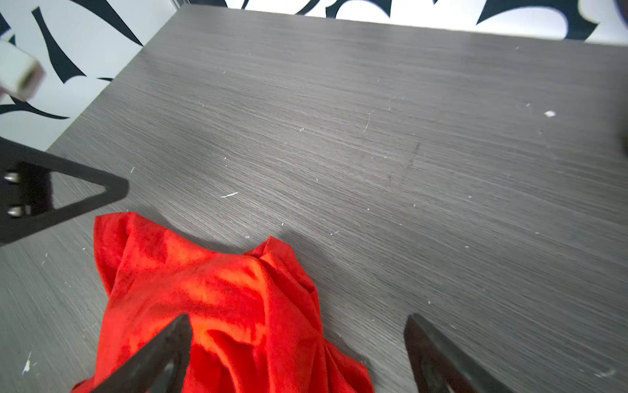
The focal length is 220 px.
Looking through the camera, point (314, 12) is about 16.8 in away.
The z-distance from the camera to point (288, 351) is 6.1 in.
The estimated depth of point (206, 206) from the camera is 11.0 in.
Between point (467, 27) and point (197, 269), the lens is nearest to point (197, 269).
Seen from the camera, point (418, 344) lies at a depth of 3.3 in.
